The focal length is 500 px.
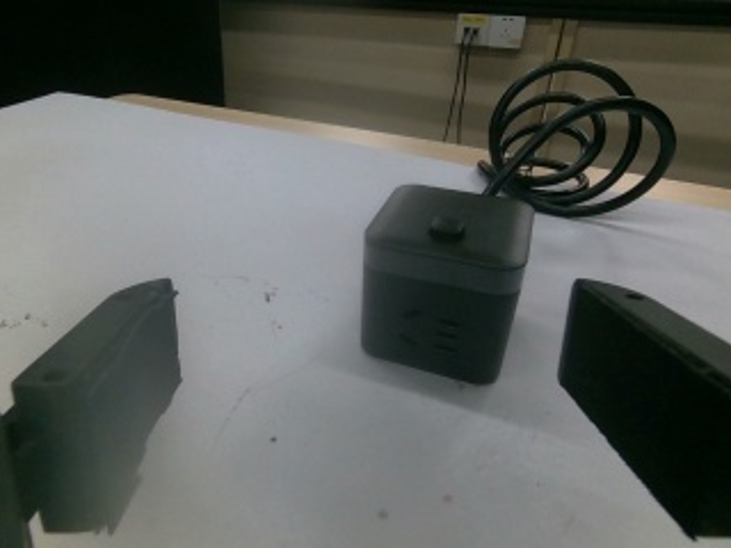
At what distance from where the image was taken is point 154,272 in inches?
10.21

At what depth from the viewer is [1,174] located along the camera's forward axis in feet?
1.188

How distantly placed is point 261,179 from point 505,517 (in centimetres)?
28.4

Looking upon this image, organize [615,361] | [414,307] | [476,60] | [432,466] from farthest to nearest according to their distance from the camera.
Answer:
[476,60] → [414,307] → [432,466] → [615,361]

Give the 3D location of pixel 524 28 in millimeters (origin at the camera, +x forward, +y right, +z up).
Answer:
(1289, 398, 622)

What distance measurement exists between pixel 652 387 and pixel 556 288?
0.639 ft

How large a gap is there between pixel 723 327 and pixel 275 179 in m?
0.280

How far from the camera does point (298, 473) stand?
0.164m

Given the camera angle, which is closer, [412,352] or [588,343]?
[588,343]

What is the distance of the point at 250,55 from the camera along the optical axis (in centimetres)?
160.0

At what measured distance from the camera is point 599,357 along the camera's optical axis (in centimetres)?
8.9

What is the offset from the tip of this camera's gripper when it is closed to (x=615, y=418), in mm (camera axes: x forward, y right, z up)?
(-27, 42, -16)

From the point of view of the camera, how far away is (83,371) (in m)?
0.066

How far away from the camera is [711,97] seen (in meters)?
1.231

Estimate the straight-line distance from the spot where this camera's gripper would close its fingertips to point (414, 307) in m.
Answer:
0.081

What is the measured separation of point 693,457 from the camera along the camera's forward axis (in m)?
0.071

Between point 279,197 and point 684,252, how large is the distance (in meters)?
0.249

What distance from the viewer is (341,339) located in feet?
0.727

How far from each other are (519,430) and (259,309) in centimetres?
12.6

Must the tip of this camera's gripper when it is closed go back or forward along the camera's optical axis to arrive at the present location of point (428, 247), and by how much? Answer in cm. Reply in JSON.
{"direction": "forward", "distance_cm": 6.8}

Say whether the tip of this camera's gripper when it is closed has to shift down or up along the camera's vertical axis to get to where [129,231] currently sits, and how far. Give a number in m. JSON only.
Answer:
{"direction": "up", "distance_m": 0.035}

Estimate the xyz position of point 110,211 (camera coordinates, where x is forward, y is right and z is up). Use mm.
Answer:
(316, -170, 42)

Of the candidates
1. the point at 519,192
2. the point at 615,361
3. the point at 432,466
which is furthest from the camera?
the point at 519,192

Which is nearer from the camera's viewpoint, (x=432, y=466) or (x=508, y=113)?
(x=432, y=466)

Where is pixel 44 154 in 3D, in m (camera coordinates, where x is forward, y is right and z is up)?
(0.400, -0.275, 0.103)

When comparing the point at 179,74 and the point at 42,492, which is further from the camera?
the point at 179,74
